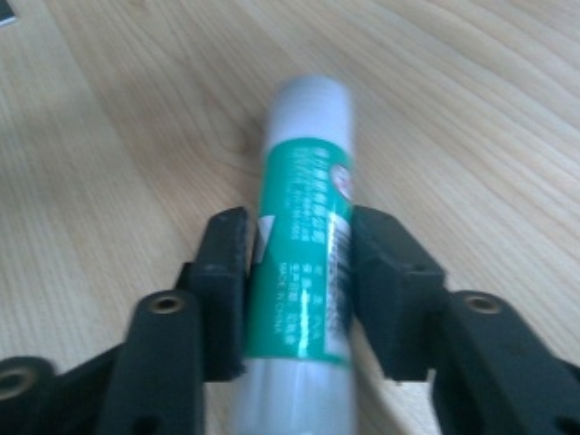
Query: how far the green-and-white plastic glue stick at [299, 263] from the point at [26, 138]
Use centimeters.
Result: 12.0 cm or so.
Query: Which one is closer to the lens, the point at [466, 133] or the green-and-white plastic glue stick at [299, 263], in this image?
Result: The green-and-white plastic glue stick at [299, 263] is nearer.
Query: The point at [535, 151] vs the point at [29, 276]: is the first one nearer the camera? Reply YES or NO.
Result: NO
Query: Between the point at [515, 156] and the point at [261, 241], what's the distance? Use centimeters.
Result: They're about 9.7 cm apart.
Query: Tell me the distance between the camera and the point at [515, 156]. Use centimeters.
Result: 13.4 cm, roughly.
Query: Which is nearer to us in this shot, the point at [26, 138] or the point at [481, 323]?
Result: It's the point at [481, 323].
